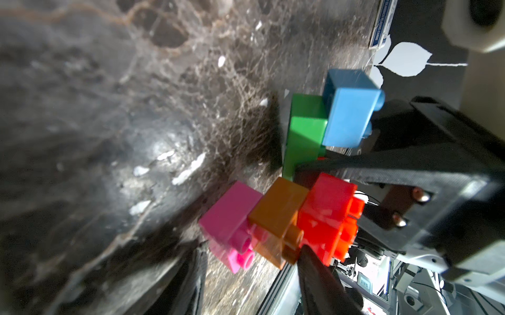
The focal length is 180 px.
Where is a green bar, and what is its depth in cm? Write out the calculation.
Pixel: (309, 117)
Opposite edges: (287, 135), (322, 140)
Apparent span = √((322 − 287)² + (140 − 135)²) = 35 px
Physical span ≈ 2.0 cm
Distance = focal length × physical span / apparent span = 180 × 2.0 / 35 = 10.3 cm
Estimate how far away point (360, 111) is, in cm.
9.0
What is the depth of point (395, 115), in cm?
12.0
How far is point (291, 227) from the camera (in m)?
0.083
